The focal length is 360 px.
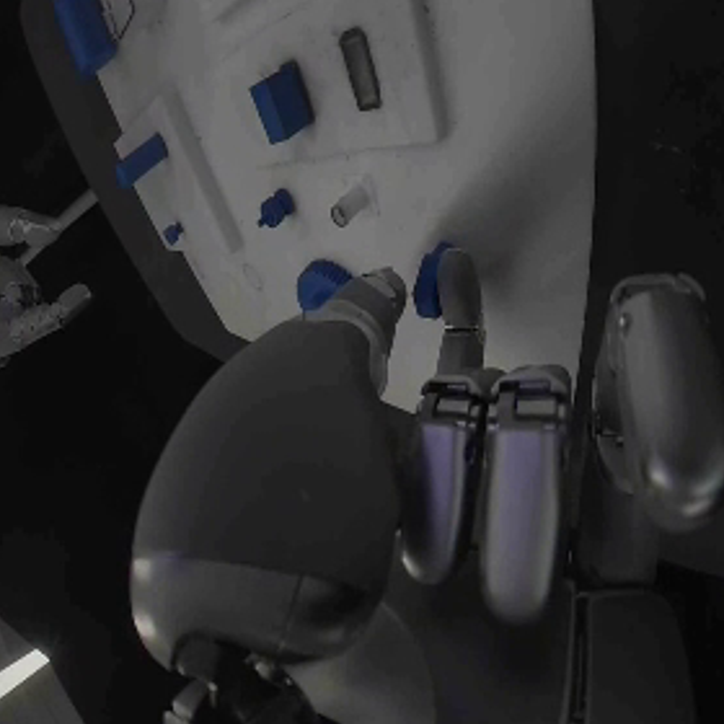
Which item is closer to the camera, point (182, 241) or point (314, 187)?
point (314, 187)

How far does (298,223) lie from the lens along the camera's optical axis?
0.661 ft

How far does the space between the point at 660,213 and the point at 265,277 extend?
252 millimetres

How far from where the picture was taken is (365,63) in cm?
10.5

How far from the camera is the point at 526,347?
15.2 cm

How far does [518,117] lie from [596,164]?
0.029m

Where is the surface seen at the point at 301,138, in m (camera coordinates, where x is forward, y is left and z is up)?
(0.147, 0.029, 0.081)

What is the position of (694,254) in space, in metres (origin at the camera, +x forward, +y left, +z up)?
(0.084, -0.114, 0.028)

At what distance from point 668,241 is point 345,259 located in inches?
6.18

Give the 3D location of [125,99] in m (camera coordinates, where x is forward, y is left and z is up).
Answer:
(0.235, 0.211, 0.178)

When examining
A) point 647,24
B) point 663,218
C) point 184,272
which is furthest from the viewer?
point 184,272

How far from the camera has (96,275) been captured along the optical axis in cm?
120.5

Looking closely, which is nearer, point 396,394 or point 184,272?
point 396,394

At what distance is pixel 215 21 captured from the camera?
0.132m

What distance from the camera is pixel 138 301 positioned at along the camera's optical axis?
4.437 feet

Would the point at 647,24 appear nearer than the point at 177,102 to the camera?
Yes

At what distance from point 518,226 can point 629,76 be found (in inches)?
2.34

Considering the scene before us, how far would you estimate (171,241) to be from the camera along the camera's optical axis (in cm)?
27.8

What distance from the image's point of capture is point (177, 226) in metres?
0.275

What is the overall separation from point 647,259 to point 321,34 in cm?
13.7

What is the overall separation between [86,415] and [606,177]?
1.558 meters

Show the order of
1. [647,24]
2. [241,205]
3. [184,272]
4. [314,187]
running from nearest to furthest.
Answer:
[647,24] < [314,187] < [241,205] < [184,272]

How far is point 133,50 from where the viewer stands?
0.189 meters
